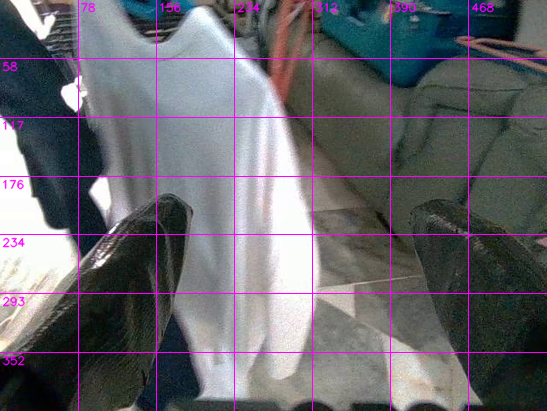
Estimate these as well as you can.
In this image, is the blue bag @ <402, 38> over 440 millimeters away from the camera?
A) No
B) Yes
B) Yes

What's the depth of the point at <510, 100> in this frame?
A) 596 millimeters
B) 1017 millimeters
A) 596 millimeters

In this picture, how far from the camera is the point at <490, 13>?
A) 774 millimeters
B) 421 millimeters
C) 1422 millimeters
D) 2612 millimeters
A) 774 millimeters

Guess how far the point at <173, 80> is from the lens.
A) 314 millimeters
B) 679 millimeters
A) 314 millimeters

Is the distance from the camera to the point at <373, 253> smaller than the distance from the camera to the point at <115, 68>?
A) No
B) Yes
A) No

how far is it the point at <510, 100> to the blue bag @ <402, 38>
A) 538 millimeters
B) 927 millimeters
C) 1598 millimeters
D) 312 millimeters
D) 312 millimeters

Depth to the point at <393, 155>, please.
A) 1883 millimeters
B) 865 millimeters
B) 865 millimeters

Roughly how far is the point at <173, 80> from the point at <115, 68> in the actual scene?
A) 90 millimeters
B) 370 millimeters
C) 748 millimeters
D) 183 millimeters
A) 90 millimeters

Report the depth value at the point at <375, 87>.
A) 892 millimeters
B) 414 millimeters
A) 892 millimeters

